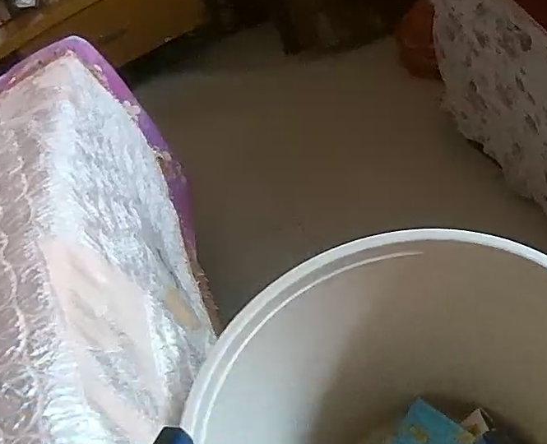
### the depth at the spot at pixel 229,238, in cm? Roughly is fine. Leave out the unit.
92

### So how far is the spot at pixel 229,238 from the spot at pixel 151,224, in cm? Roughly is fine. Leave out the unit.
43

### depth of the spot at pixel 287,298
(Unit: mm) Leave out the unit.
301

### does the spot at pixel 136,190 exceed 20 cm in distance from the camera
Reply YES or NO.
YES

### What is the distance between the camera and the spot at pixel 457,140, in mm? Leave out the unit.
907

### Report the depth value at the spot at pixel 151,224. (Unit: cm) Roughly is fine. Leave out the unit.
49

